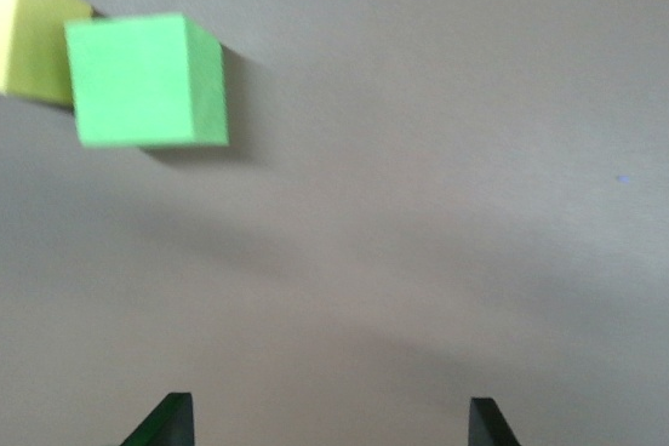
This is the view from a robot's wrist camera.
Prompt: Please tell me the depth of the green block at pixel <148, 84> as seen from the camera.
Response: about 23.3 centimeters

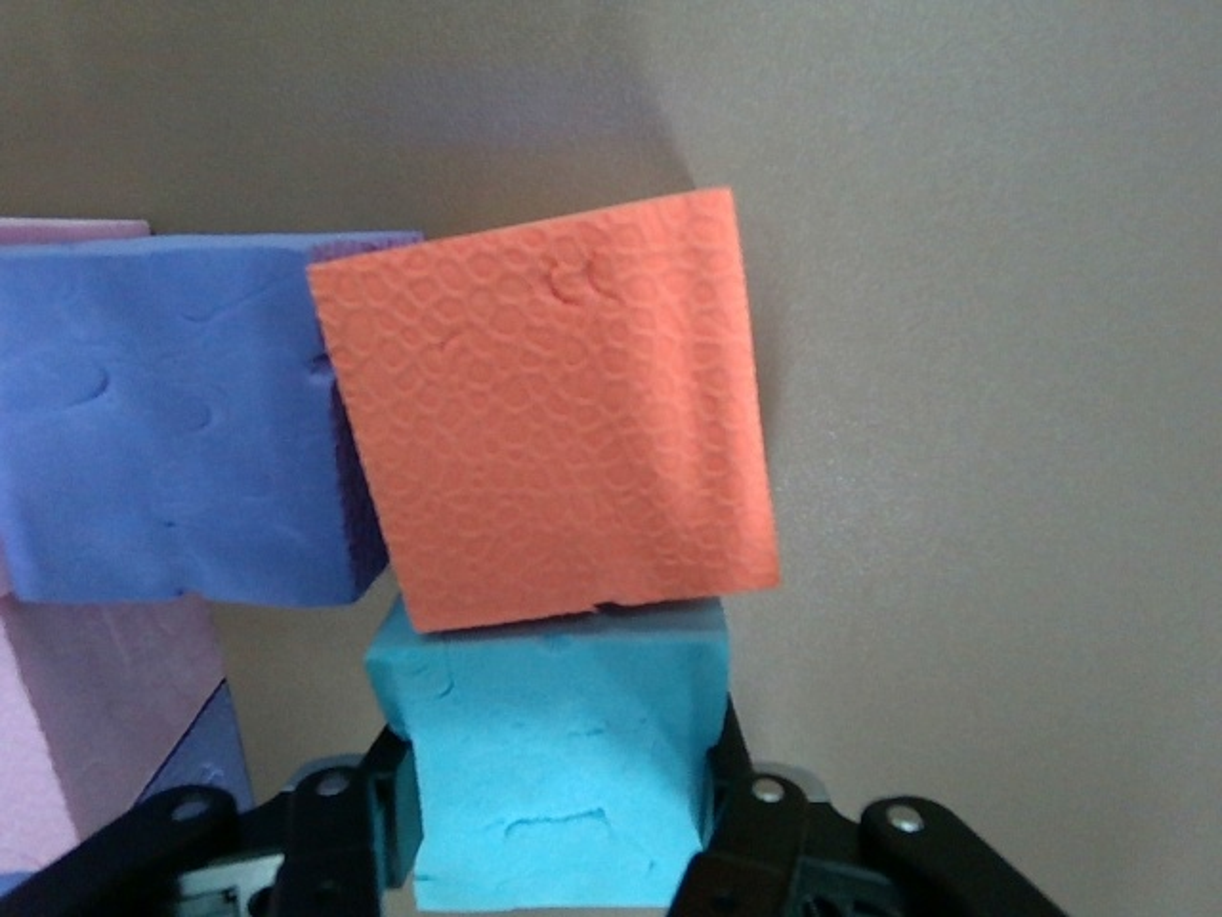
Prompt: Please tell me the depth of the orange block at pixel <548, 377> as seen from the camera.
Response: about 10.4 centimeters

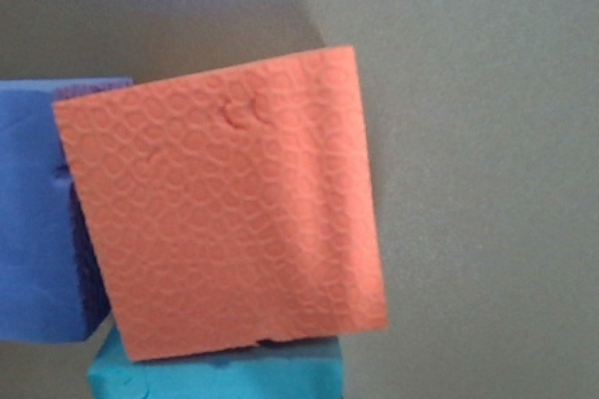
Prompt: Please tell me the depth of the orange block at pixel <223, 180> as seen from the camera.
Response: about 10.3 centimeters

